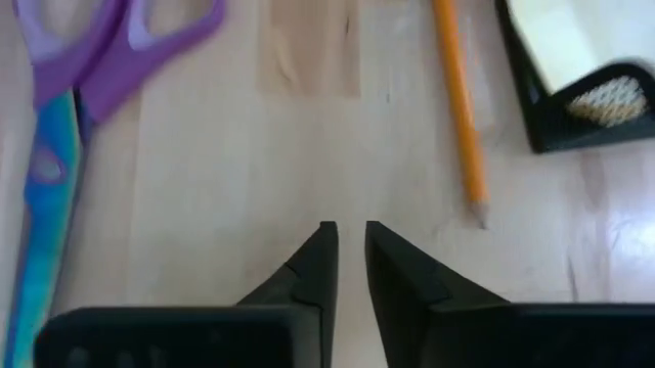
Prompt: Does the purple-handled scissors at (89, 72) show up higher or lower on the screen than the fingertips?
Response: higher

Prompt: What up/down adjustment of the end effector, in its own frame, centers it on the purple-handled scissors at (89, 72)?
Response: up by 5.1 centimeters

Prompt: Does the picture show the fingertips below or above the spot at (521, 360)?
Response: above

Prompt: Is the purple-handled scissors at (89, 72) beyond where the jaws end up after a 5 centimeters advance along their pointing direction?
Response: no

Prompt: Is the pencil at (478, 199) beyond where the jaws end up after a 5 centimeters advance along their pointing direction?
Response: no

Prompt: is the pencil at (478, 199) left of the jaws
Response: no

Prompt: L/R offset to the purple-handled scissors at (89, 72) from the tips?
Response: left by 9.5 centimeters

